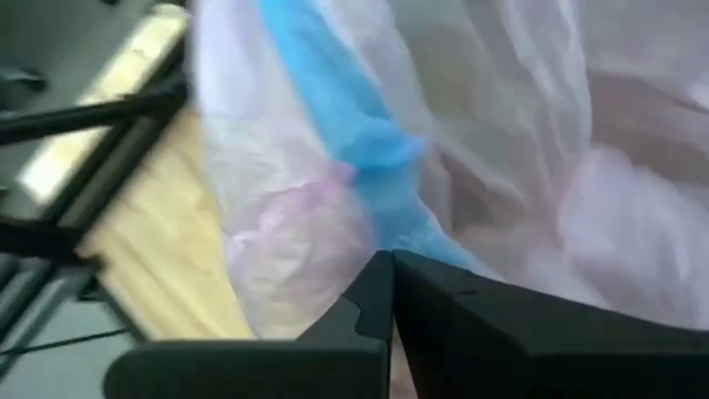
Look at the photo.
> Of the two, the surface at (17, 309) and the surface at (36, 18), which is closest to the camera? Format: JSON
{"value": "surface at (17, 309)"}
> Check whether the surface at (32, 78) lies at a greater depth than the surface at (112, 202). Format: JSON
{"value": true}
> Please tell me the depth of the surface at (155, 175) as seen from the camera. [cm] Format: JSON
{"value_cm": 46.3}
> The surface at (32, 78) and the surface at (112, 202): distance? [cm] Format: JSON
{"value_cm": 211.8}
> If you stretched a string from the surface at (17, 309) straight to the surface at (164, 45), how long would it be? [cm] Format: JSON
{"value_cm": 40.1}
